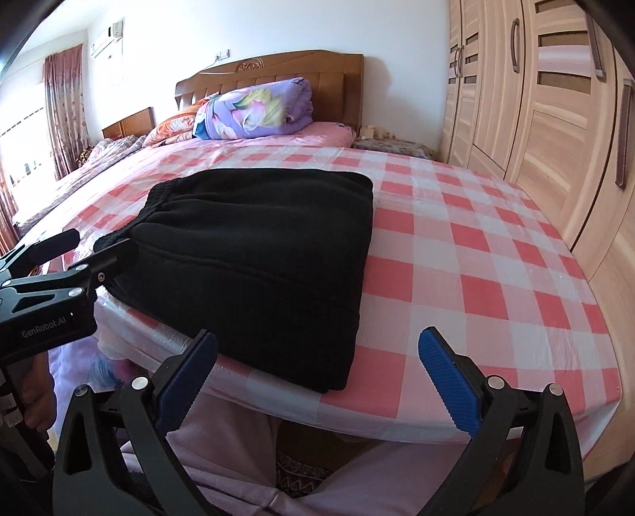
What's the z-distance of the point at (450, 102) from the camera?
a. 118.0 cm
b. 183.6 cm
a
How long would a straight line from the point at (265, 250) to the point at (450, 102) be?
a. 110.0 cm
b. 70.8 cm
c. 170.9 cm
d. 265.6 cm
c
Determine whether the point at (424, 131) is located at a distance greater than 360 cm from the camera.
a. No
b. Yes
a
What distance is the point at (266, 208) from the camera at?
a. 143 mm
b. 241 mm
b
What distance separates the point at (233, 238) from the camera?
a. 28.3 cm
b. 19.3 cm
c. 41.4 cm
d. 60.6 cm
b
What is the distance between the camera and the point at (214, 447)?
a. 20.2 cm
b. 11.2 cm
a
